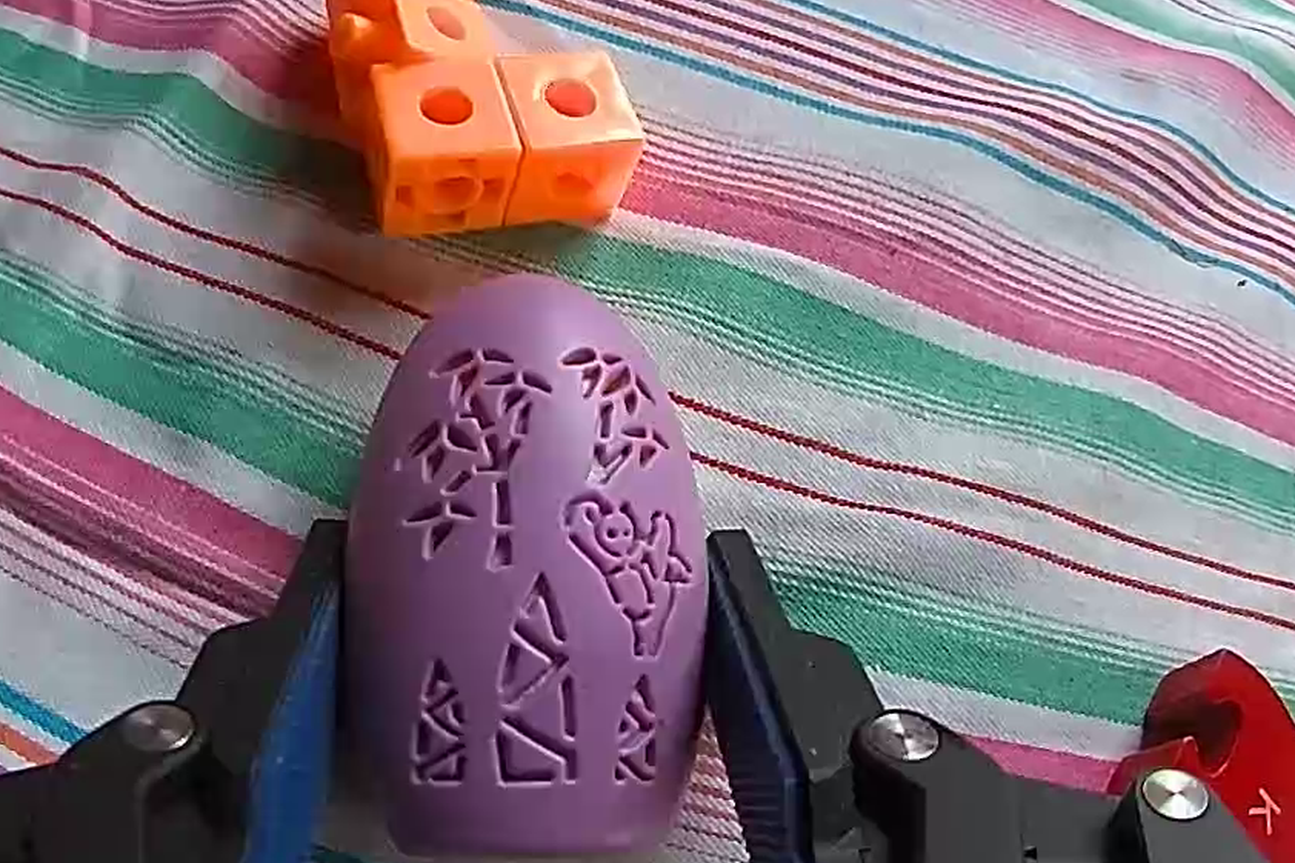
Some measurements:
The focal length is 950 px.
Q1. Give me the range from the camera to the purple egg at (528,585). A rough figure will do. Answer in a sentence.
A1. The estimated depth of the purple egg at (528,585) from the camera is 10 centimetres.

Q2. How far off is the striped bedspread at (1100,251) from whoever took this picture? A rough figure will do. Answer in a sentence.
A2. From the lens, the striped bedspread at (1100,251) is about 16 centimetres away.

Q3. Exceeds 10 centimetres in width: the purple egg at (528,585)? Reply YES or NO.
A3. NO.

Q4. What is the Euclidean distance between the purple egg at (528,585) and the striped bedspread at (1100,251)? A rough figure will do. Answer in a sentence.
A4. A string stretched from the purple egg at (528,585) to the striped bedspread at (1100,251) would measure 14 centimetres.

